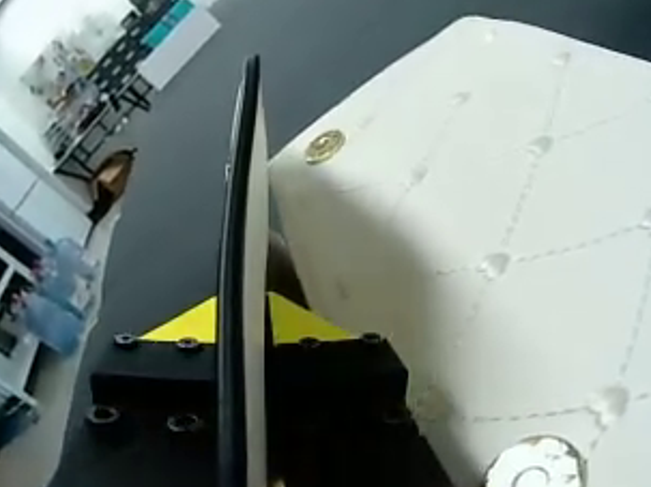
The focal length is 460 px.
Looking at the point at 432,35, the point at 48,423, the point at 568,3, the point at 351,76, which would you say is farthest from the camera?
the point at 48,423

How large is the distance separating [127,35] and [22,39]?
62.68 inches

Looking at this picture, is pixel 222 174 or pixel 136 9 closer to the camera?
pixel 222 174

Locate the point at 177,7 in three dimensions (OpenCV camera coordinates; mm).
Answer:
(-766, -1232, 2065)

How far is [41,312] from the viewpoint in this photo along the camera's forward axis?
2.772 meters

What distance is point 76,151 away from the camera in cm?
512.1

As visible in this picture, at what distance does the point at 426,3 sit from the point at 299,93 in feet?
0.543

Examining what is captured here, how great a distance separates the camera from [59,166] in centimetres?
500.4

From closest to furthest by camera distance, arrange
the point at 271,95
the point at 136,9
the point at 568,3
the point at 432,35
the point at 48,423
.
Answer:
the point at 568,3
the point at 432,35
the point at 271,95
the point at 48,423
the point at 136,9

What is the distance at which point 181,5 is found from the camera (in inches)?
81.75

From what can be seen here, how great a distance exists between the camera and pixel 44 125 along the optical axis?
5.094m

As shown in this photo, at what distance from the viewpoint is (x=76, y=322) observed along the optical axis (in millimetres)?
2963

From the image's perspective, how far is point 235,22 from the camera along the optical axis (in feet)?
3.878

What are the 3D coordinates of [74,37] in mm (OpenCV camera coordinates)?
(-3193, -2545, 4716)

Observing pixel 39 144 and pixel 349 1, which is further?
pixel 39 144

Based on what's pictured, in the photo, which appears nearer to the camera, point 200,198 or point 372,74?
point 372,74

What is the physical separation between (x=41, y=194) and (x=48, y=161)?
0.662 meters

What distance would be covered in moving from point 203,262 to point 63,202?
530.6 cm

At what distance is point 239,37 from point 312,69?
1.901 feet

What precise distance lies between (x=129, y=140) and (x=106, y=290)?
5.412 metres

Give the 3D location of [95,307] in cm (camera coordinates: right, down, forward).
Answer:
(-175.0, 57.9, 323.1)

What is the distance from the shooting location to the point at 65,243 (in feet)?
11.633

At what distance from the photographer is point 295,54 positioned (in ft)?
1.844
